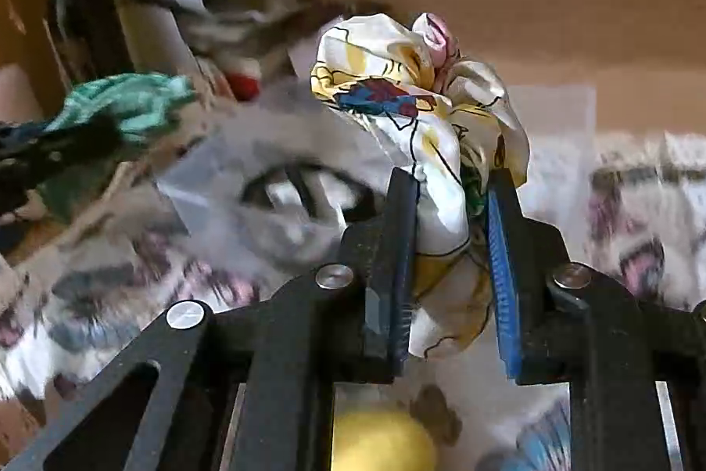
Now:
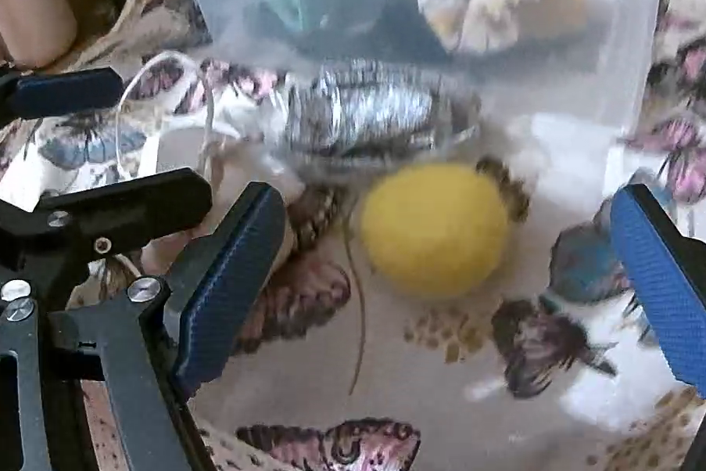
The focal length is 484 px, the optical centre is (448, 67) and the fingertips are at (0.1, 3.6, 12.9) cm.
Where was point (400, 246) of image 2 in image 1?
out of view
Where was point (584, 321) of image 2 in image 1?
out of view
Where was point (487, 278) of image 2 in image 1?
out of view
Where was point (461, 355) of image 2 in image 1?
out of view
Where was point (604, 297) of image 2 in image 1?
out of view
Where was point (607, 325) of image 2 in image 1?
out of view
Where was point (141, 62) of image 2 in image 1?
[132, 248]
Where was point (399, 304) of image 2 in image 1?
out of view
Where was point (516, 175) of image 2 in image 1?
[452, 403]
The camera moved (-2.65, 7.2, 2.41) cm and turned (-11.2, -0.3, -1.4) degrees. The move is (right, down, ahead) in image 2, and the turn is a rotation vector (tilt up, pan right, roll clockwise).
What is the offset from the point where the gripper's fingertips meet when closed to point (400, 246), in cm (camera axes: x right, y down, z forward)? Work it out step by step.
In image 1: out of view, so can't triangulate
Estimated depth ≈ 12.8 cm
Right of the camera ≈ -1.3 cm
Down from the camera ≈ 5.0 cm
Offset = (right, down, depth) − fingertips = (-1.3, 5.0, 12.8) − (0.1, 3.6, 12.9) = (-1.4, 1.4, -0.1) cm
Between the fingers? maybe
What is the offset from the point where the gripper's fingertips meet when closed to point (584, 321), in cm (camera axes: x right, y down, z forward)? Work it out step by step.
In image 1: out of view, so can't triangulate
Estimated depth ≈ 12.8 cm
Right of the camera ≈ 4.1 cm
Down from the camera ≈ 7.7 cm
Offset = (right, down, depth) − fingertips = (4.1, 7.7, 12.8) − (0.1, 3.6, 12.9) = (4.0, 4.1, -0.1) cm
Between the fingers? no
